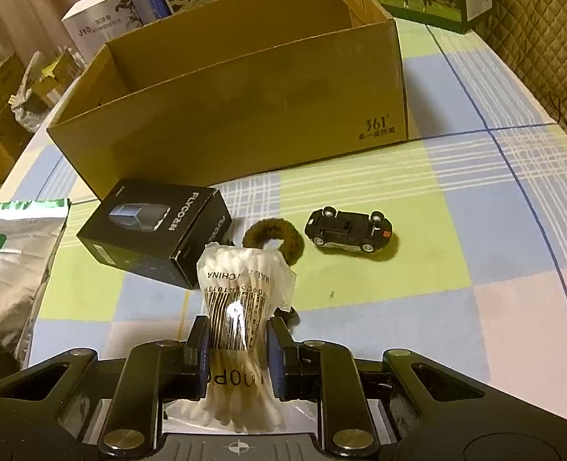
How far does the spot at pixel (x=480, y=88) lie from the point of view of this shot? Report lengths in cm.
39.9
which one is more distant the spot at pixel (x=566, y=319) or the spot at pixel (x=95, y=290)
spot at pixel (x=95, y=290)
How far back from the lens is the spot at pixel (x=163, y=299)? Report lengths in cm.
31.7
